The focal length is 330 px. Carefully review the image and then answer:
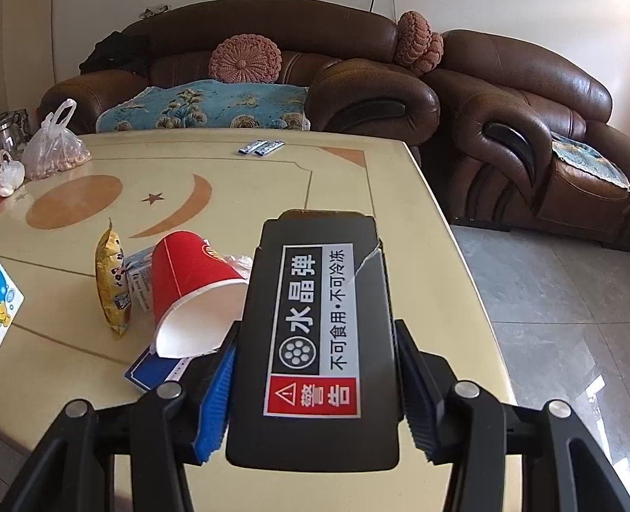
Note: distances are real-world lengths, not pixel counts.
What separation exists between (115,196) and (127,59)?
143.9cm

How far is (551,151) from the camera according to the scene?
106.5 centimetres

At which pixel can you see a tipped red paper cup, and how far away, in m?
[189,285], 0.201 m

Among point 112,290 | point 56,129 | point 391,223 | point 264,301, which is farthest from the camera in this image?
point 56,129

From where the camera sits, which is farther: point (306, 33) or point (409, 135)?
point (306, 33)

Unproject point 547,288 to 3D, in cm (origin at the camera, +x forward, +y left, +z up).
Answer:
(103.9, -90.3, -13.6)

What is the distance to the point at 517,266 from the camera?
3.747 ft

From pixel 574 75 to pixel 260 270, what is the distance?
7.506ft

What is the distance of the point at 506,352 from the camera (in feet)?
2.681

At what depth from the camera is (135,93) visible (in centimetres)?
137.3

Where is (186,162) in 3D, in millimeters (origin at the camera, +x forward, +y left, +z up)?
(584, 249, 179)

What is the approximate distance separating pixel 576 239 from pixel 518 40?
120.2 centimetres

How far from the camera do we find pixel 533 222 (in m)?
1.257

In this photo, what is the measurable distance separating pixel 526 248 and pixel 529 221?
0.131 metres

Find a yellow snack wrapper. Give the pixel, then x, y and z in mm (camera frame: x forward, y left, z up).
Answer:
[111, 282], at (246, 177, -25)

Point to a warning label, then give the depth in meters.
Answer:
(322, 338), 0.097 meters

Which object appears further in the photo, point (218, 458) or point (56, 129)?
point (56, 129)

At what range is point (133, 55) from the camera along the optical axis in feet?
4.399

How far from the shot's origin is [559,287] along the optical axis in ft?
3.445

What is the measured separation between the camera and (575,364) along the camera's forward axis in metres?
0.759
